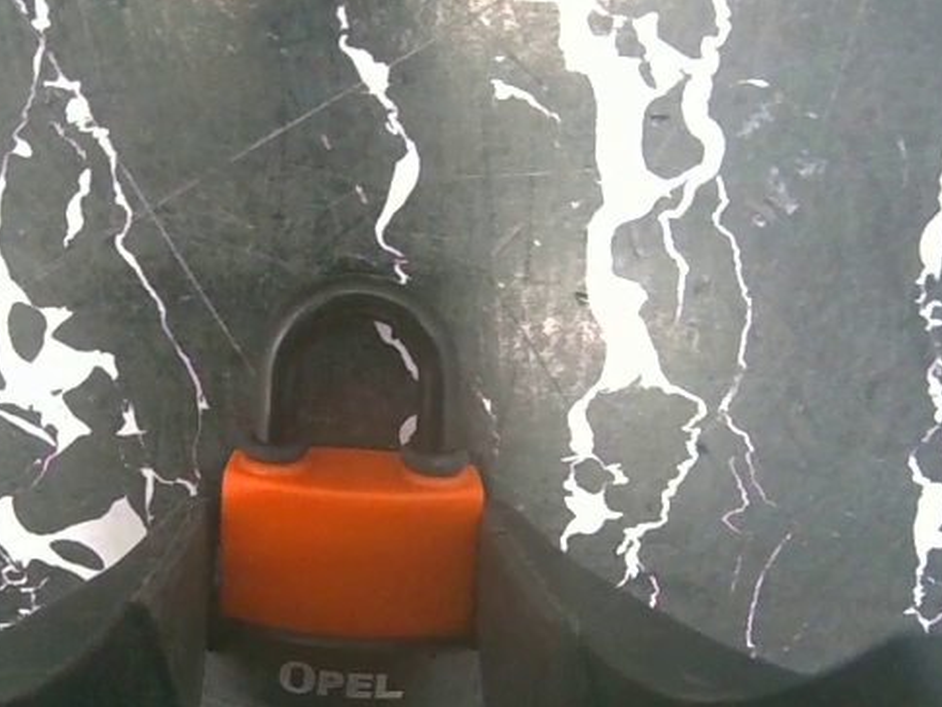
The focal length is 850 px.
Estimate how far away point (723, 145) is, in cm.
12.9
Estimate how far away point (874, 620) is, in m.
0.165
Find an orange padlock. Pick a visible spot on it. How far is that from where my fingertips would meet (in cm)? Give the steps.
Where the fingertips would meet: at (314, 508), depth ≈ 14.9 cm
Orange padlock: at (349, 520), depth ≈ 12.6 cm
Forward = object depth - fingertip depth = 12.6 - 14.9 = -2.3 cm
Right of the fingertips ≈ 0.6 cm
Down from the fingertips ≈ -0.1 cm
Total distance = √(forward² + right² + down²) = √((-2.3)² + 0.6² + (-0.1)²) = 2.4 cm
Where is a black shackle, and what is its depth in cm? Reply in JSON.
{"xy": [355, 297], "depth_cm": 13.3}
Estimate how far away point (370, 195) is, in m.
0.131
